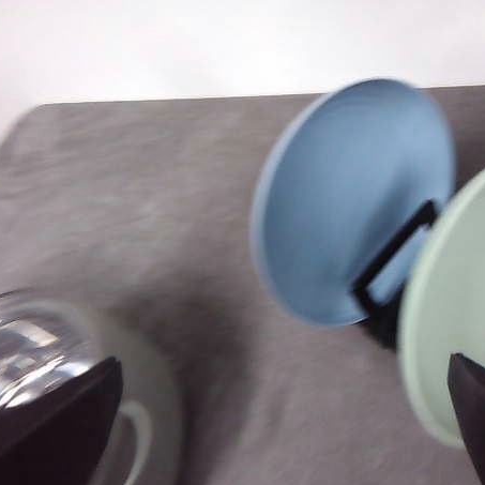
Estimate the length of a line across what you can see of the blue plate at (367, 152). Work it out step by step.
True size: about 19.4 cm
Edge pixels: (274, 295), (418, 90)
Size in the image = sqrt((418 - 274)^2 + (295 - 90)^2) = 251 px
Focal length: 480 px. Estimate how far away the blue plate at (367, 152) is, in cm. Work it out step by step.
Depth = focal length * true size / size in the image = 480 * 19.4 / 251 = 37.1 cm
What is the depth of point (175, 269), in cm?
57.9
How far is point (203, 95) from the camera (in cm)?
74.9
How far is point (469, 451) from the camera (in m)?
0.114
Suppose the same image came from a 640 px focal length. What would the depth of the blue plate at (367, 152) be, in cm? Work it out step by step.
Depth = focal length * true size / size in the image = 640 * 19.4 / 251 = 49.5 cm
